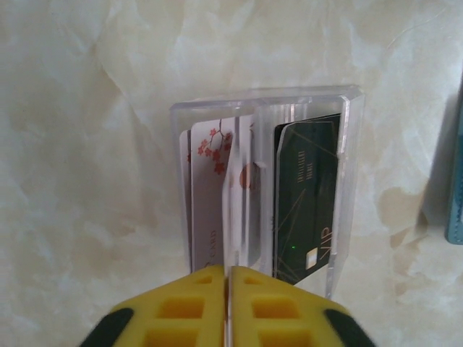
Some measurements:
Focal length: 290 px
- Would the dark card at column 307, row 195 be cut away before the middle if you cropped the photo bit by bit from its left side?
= no
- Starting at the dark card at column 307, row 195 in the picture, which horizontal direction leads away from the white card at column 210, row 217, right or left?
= right
